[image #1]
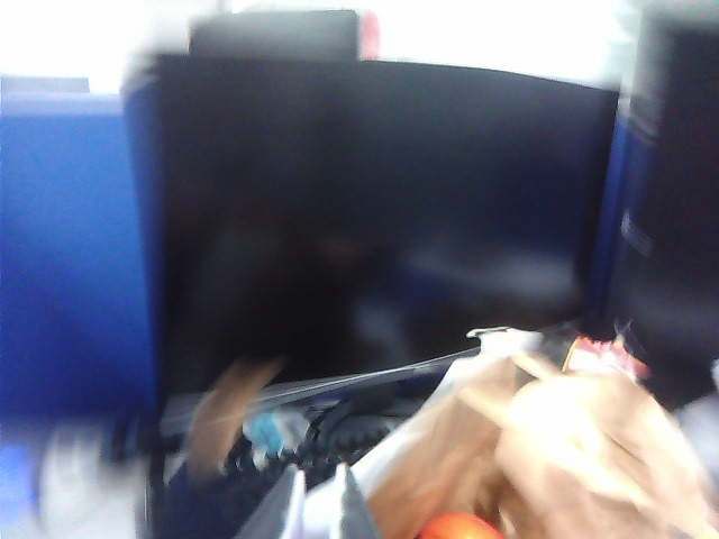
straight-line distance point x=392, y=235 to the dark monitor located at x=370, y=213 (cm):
3.9
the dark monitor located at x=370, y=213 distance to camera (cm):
53.3
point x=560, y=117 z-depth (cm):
62.4
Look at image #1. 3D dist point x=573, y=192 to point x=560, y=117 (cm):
10.5
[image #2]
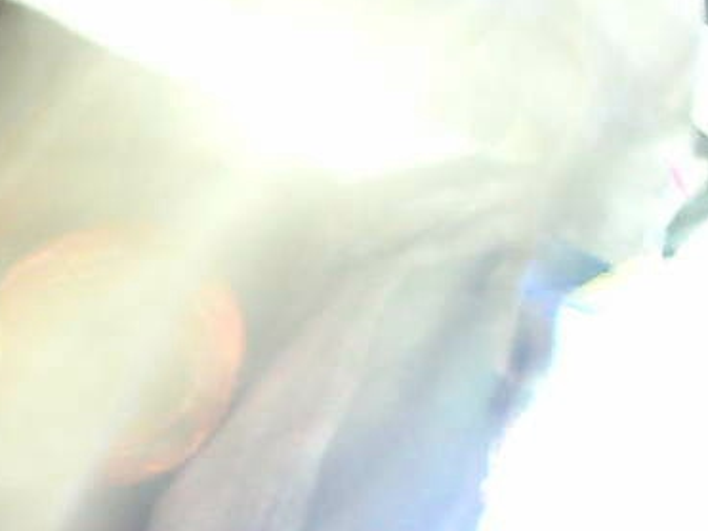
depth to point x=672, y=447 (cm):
44.2
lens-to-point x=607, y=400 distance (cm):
44.7
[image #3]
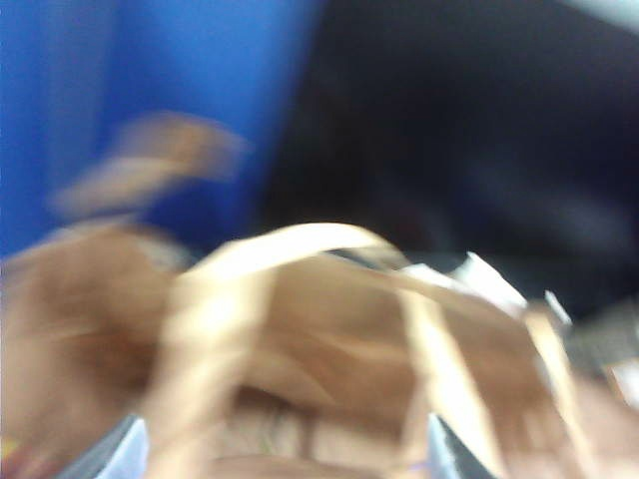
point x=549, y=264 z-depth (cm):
64.6
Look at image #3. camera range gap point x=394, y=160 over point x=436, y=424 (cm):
40.3
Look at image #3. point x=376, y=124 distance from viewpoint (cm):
46.8
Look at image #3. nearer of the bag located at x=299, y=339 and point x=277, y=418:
bag located at x=299, y=339
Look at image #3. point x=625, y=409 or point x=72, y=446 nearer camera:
point x=72, y=446
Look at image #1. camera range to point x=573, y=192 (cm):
67.5
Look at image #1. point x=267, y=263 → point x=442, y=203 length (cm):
20.9
